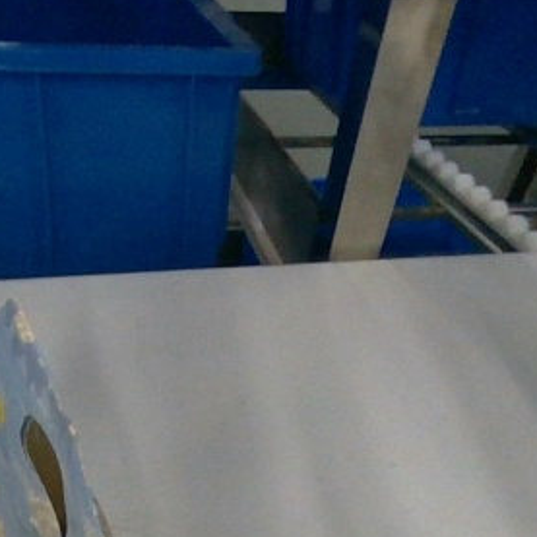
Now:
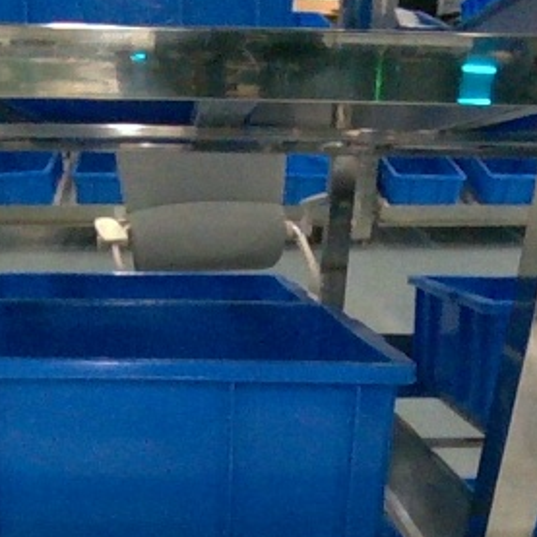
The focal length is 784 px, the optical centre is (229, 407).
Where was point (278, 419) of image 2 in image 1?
[95, 119]
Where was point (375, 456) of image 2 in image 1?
[214, 162]
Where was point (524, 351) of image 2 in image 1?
[381, 35]
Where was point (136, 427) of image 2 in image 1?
out of view
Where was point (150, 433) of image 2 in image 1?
out of view
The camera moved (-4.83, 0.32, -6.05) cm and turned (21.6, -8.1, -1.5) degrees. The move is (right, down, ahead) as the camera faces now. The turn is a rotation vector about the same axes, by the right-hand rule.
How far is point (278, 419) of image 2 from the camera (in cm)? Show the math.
In image 1: (95, 119)
Lens distortion: small
Corrected for the turn = (95, 119) rotated by (-21.6, 8.1, 1.5) degrees = (216, 427)
Parallax in x = 216 − 278 = -62 px
Pixels from centre = 216 − 229 = -13 px
Depth = (focal length × move right − pixels from centre × move ahead) ÷ parallax = (784 × (-4.83) − (-13) × (-6.05)) ÷ (-62) = (-3786.72 − 78.65) ÷ (-62) = -3865.37 ÷ (-62) = 62.3 cm
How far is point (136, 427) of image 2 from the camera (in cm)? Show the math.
In image 1: out of view, so can't triangulate
Depth ≈ 61.0 cm
